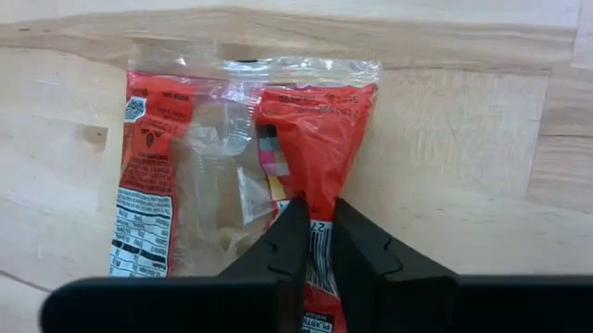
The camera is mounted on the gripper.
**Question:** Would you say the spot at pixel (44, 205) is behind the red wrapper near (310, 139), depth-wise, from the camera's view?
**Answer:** yes

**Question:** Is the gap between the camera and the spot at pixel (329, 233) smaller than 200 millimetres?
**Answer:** yes

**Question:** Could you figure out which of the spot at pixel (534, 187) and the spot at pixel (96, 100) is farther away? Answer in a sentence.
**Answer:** The spot at pixel (96, 100) is the farther one.

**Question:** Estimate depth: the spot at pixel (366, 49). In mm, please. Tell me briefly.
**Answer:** 98 millimetres.

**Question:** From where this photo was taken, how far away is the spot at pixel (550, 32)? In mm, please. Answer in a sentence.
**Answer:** That's 87 millimetres.

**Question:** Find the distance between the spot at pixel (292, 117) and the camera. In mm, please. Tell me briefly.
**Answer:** About 96 millimetres from the camera.

